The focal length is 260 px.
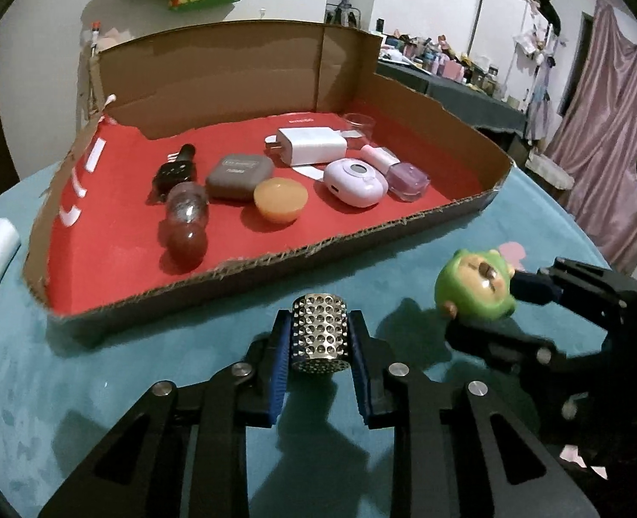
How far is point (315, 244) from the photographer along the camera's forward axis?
0.405ft

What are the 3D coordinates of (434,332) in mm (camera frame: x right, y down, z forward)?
(71, 45, 146)

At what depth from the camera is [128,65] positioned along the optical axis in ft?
0.566

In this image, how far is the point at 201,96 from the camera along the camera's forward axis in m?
0.254

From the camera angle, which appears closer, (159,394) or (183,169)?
(159,394)

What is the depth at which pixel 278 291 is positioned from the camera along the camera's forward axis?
152 mm

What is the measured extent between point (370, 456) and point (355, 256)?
0.124 m

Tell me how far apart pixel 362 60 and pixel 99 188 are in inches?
14.50

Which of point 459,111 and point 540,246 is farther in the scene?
point 459,111

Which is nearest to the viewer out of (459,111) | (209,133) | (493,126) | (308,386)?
(308,386)

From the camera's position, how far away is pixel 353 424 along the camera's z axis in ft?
0.356

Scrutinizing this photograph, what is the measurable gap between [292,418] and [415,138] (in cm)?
31.0

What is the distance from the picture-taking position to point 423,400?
6.3cm

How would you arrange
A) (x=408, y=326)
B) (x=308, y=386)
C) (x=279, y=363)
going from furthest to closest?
(x=408, y=326)
(x=308, y=386)
(x=279, y=363)

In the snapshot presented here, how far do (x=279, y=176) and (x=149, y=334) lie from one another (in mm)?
165

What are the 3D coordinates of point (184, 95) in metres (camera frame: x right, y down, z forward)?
(-0.161, -0.194, 0.241)

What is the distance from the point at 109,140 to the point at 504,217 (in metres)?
0.442

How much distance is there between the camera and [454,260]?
116 mm

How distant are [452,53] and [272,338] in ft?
6.701

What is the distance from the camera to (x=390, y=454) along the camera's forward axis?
99 mm

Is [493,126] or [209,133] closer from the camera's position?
[209,133]

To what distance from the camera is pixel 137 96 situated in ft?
0.683

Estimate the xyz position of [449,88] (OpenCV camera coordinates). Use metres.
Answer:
(0.531, -0.684, 0.805)
